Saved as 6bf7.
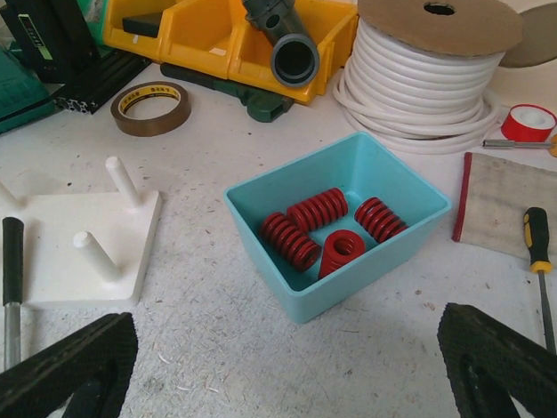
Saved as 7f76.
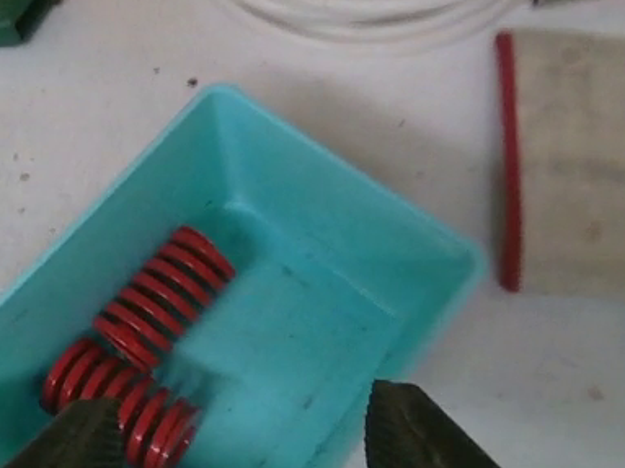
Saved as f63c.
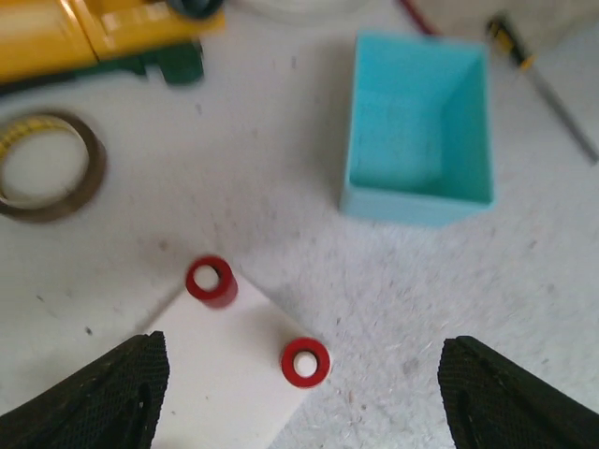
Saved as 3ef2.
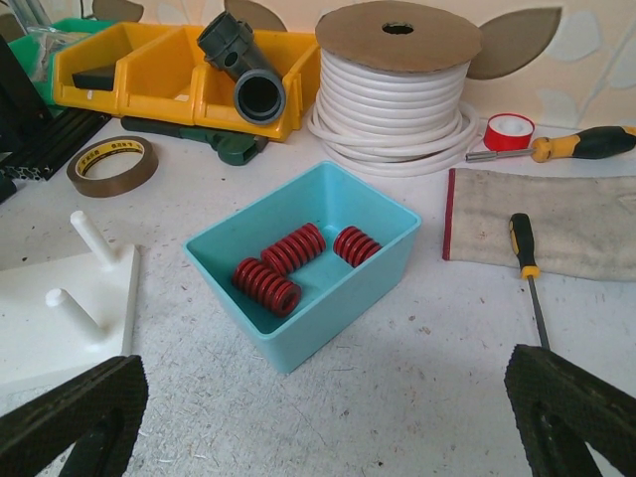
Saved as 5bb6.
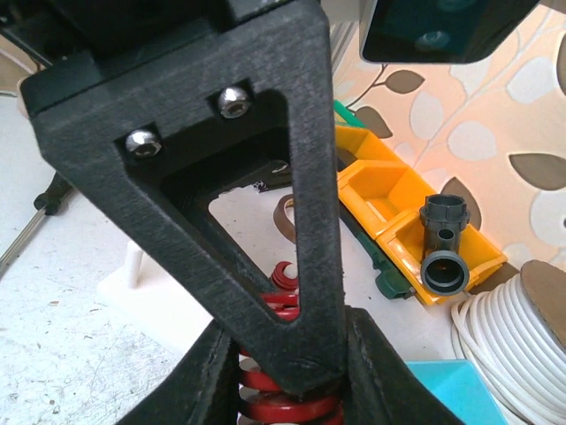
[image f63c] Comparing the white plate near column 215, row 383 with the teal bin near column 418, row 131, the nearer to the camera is the white plate.
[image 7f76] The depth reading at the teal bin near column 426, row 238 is 206 mm.
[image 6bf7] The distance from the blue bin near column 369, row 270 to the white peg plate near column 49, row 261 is 274 mm.
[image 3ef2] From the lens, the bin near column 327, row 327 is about 271 mm away.
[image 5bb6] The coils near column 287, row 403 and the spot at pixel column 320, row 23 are 83 mm apart.
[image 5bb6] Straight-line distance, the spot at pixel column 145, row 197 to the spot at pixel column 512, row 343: 462 mm.
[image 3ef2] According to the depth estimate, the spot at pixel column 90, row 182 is 426 mm from the camera.
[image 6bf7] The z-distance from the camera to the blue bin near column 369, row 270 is 258 mm.
